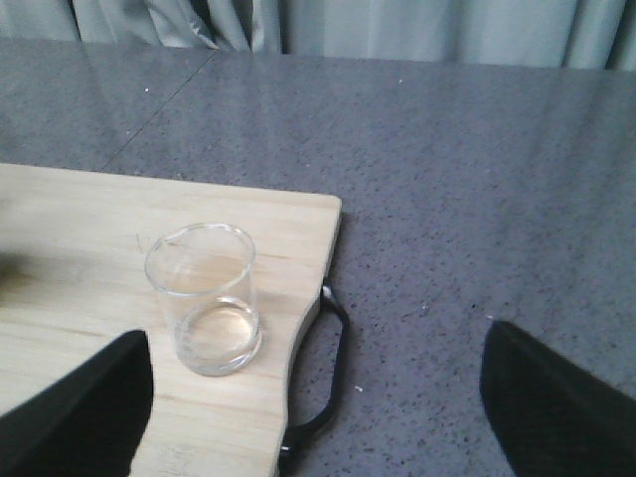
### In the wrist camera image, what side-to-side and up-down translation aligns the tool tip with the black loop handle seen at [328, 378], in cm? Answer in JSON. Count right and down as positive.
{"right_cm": 0.5, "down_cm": 9.6}

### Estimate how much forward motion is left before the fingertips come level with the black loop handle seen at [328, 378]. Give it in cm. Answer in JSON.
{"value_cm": 11.7}

